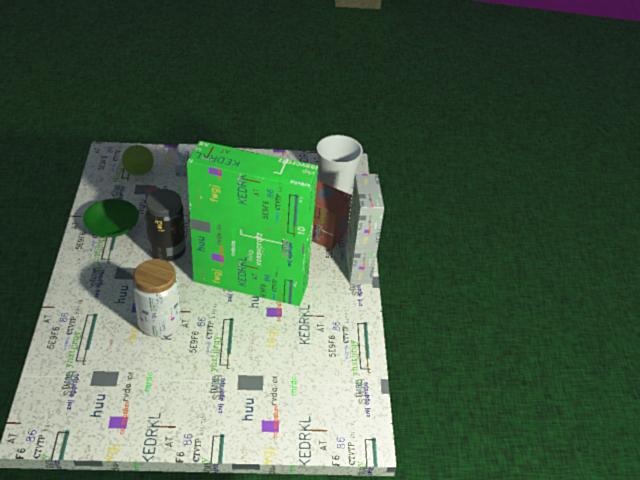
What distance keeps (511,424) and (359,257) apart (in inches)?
43.35

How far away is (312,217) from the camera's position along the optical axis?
135.9cm

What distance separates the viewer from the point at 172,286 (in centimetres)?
131.6

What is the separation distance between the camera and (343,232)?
5.170 feet

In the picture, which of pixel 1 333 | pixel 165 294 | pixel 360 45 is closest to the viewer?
pixel 165 294

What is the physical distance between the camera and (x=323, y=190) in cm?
153.4

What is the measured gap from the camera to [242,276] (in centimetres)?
142.7

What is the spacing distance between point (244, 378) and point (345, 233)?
0.397 meters

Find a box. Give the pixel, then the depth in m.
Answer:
(364, 228), 1.395 m

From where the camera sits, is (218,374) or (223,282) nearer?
(218,374)

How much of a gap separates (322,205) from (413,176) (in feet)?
5.345

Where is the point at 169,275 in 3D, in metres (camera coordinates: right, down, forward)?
(-0.243, 0.057, 1.311)

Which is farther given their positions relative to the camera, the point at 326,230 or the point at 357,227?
the point at 326,230

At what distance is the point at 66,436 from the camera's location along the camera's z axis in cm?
122.6

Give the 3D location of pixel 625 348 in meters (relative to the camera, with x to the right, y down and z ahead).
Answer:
(0.955, 0.339, 2.539)

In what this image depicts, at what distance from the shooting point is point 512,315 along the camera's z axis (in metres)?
2.607

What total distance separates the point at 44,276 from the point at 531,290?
1.584 metres

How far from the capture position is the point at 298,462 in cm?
122.1
